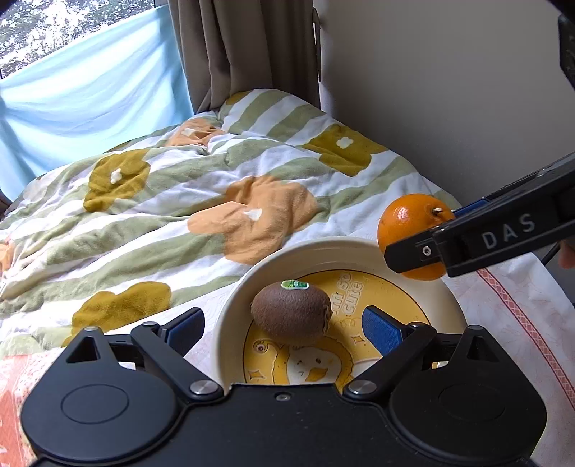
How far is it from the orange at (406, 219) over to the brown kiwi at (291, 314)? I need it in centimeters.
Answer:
~9.8 cm
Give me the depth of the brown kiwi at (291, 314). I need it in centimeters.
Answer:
~18.0 cm
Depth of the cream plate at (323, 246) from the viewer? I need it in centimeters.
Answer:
~23.5 cm
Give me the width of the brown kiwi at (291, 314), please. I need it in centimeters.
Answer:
~5.9 cm
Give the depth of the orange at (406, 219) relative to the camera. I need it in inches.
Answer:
~5.9 in
